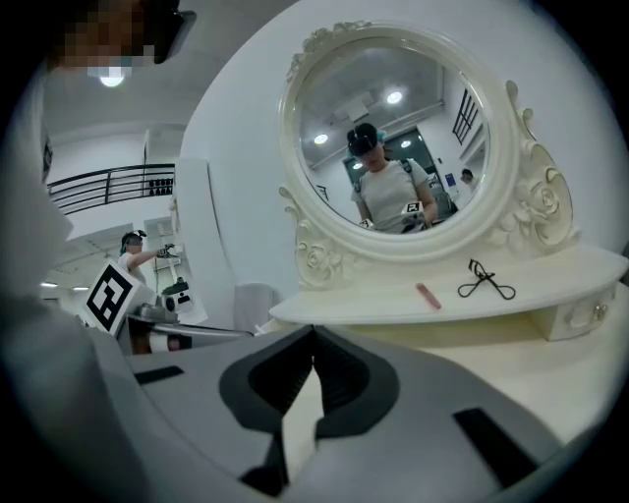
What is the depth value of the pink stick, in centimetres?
About 19.9 centimeters.
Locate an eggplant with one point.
Can't see any eggplant.
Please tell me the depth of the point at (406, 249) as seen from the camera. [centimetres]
About 25.1 centimeters.
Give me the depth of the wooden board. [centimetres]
Not in view.
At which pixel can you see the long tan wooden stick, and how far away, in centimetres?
Long tan wooden stick not visible.
